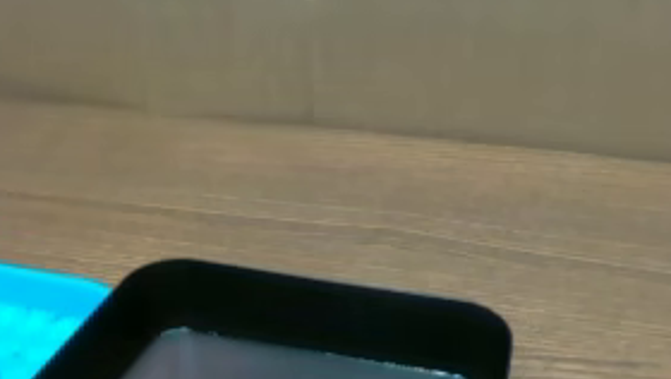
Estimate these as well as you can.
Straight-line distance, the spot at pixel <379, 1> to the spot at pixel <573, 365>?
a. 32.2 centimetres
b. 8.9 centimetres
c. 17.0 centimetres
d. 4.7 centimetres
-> a. 32.2 centimetres
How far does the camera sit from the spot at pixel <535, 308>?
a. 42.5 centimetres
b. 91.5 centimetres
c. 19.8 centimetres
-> a. 42.5 centimetres
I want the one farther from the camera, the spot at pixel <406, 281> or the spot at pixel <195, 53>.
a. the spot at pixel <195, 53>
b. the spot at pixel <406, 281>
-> a. the spot at pixel <195, 53>
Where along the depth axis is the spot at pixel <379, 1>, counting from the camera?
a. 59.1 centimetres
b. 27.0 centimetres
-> a. 59.1 centimetres
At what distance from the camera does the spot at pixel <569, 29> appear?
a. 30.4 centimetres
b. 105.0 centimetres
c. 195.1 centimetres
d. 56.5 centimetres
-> d. 56.5 centimetres
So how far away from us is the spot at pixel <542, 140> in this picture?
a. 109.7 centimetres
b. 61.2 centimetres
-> b. 61.2 centimetres
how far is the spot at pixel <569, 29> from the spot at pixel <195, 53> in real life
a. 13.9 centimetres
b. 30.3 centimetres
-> b. 30.3 centimetres
